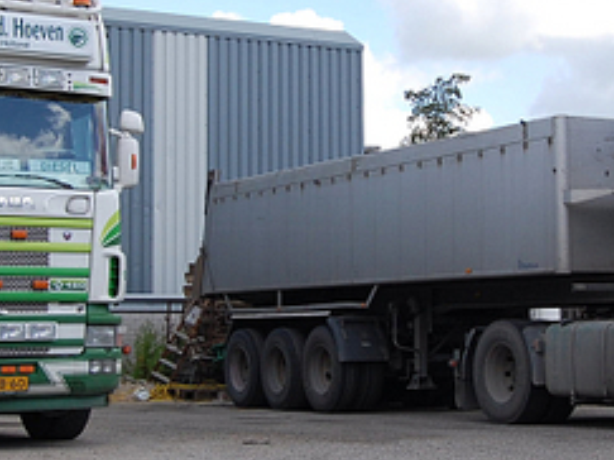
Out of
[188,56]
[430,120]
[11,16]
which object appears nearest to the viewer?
[11,16]

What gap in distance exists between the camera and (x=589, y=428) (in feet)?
50.4

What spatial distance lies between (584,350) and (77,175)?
5.25m

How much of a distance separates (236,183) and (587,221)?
837 centimetres

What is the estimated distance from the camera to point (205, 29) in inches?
1212

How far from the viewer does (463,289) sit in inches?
694

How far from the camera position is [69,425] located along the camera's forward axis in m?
14.0

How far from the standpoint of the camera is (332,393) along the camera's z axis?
62.7 ft

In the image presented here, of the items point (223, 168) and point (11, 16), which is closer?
point (11, 16)

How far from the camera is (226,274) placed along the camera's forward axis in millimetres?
22259

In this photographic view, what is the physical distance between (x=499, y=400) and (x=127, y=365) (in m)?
11.2

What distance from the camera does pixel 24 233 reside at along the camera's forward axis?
12491 millimetres

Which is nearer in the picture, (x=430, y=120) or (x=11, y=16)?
(x=11, y=16)

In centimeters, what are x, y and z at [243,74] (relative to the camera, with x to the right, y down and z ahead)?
(-128, -316, 3121)

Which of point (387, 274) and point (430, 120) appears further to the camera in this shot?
point (430, 120)

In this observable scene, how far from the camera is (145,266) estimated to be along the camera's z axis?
29.4m

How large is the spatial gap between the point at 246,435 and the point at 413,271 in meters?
3.83

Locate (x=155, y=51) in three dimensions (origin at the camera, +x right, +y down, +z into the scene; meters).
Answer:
(-2.98, -3.51, 30.27)

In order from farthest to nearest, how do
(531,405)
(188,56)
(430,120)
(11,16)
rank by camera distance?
1. (430,120)
2. (188,56)
3. (531,405)
4. (11,16)

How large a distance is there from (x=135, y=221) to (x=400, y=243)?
12.3 m

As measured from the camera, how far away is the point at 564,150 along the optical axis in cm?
1489

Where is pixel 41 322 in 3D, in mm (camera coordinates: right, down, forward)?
(-2160, 749, 12671)

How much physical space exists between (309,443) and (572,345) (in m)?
3.00
